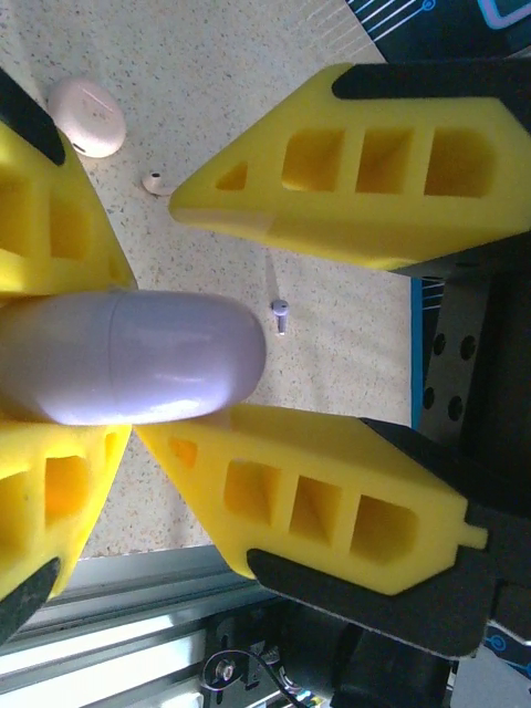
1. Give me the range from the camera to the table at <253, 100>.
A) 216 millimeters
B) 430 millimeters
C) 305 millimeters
B
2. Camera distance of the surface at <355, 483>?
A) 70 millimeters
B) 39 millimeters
A
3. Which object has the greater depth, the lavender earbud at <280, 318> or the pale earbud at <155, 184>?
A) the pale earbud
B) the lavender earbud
B
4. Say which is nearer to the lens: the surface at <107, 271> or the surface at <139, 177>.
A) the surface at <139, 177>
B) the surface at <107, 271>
B
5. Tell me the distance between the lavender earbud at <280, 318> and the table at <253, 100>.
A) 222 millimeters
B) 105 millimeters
A
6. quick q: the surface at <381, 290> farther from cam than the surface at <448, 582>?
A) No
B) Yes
B
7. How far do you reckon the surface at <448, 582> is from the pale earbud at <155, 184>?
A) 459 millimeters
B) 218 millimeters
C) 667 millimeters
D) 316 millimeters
D
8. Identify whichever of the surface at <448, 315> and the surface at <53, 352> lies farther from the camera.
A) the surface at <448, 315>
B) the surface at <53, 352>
A
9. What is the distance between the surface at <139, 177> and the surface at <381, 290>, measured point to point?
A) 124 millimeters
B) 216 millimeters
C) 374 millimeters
C
